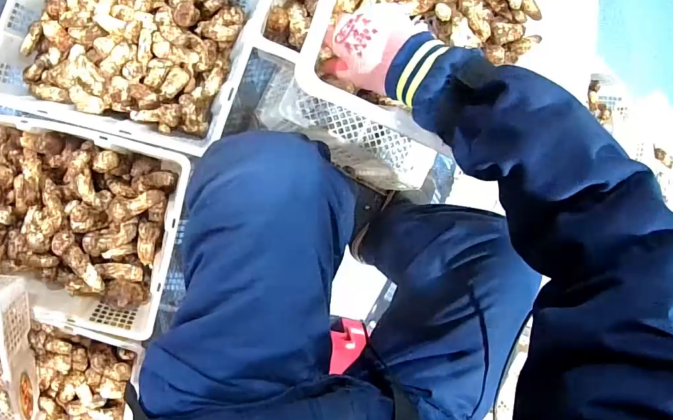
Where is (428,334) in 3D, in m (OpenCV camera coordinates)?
(0.113, 0.143, 0.461)

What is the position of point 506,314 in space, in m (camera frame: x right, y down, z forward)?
(0.197, 0.110, 0.425)

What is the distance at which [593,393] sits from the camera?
0.19m

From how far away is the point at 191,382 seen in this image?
38.0 centimetres

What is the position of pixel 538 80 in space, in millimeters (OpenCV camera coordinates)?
(154, -99, 269)

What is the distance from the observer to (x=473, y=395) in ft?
1.45

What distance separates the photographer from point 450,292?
46.4 cm

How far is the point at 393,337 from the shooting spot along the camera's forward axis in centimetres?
49.4

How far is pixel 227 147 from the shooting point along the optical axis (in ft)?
1.22

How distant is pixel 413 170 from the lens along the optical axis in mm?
750

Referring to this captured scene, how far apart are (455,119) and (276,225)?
17.4 centimetres

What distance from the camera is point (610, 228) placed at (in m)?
0.22

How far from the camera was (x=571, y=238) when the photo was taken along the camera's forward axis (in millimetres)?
249
